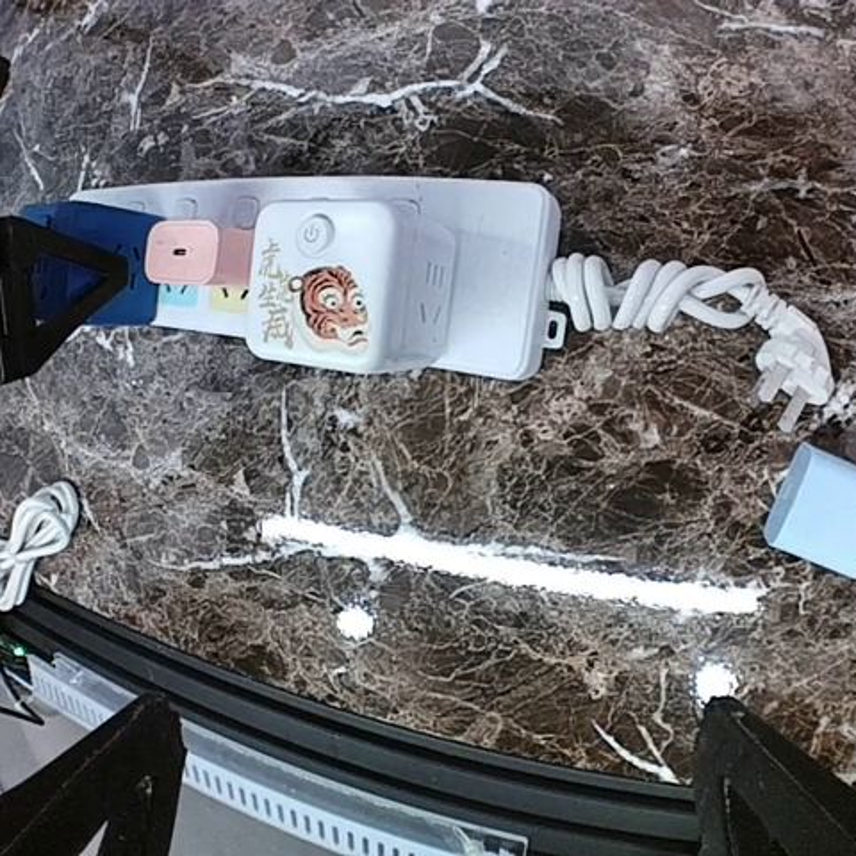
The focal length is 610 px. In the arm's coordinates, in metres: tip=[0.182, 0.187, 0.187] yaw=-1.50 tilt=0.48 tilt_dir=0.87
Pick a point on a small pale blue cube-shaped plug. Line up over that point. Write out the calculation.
Small pale blue cube-shaped plug: pixel (833, 509)
Going straight down, the gripper lands at: (584, 501)
Offset right in the picture ≈ 0.103 m
Offset up in the picture ≈ 0.008 m
Picture right, in the arm's axes = (cos(yaw), sin(yaw)) = (cos(-1.50), sin(-1.50)) = (0.071, -0.997)
Picture up, in the arm's axes = (-sin(yaw), cos(yaw)) = (0.997, 0.071)
Move = offset right × picture right + offset up × picture up = 0.103 × (0.071, -0.997) + 0.008 × (0.997, 0.071) = (0.015, -0.102) m
Target = tip + move = (0.182, 0.187) + (0.015, -0.102) = (0.197, 0.085) m
Distance to move = √(0.015² + (-0.102)²) = 0.103 m
Lined up before moving (within 0.02 m)? 0.103 ≥ 0.02, so no
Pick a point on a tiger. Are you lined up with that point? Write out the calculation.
Tiger: pixel (330, 307)
Going straight down, the gripper lands at: (584, 501)
Offset right in the picture ≈ -0.072 m
Offset up in the picture ≈ 0.079 m
Picture right, in the arm's axes = (cos(yaw), sin(yaw)) = (cos(-1.50), sin(-1.50)) = (0.071, -0.997)
Picture up, in the arm's axes = (-sin(yaw), cos(yaw)) = (0.997, 0.071)
Move = offset right × picture right + offset up × picture up = -0.072 × (0.071, -0.997) + 0.079 × (0.997, 0.071) = (0.074, 0.077) m
Target = tip + move = (0.182, 0.187) + (0.074, 0.077) = (0.256, 0.264) m
Distance to move = √(0.074² + 0.077²) = 0.107 m
Lined up (within 0.02 m)? 0.107 ≥ 0.02, so no
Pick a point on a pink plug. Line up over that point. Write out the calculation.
Pink plug: pixel (188, 250)
Going straight down, the gripper lands at: (584, 501)
Offset right in the picture ≈ -0.153 m
Offset up in the picture ≈ 0.110 m
Picture right, in the arm's axes = (cos(yaw), sin(yaw)) = (cos(-1.50), sin(-1.50)) = (0.071, -0.997)
Picture up, in the arm's axes = (-sin(yaw), cos(yaw)) = (0.997, 0.071)
Move = offset right × picture right + offset up × picture up = -0.153 × (0.071, -0.997) + 0.110 × (0.997, 0.071) = (0.099, 0.160) m
Target = tip + move = (0.182, 0.187) + (0.099, 0.160) = (0.281, 0.347) m
Distance to move = √(0.099² + 0.160²) = 0.188 m
Lined up before moving (within 0.02 m)? 0.188 ≥ 0.02, so no
